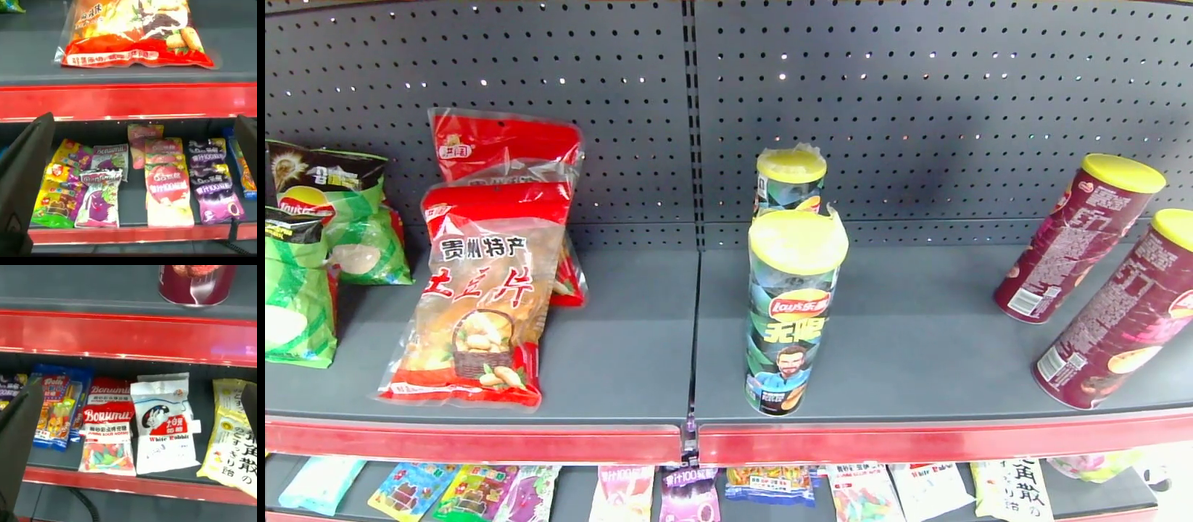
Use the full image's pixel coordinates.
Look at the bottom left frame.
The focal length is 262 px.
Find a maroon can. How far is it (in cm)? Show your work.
Position in the image: (198, 278)
Edge pixels: (159, 282), (231, 282)
Size in pixels = 231 - 159 = 72 px
Actual size: about 5.9 cm
Distance from the camera = focal length * actual size / size in pixels = 262 * 5.9 / 72 = 21.5 cm
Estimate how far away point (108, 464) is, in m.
0.574
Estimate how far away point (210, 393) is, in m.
0.688
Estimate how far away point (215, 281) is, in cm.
20.6
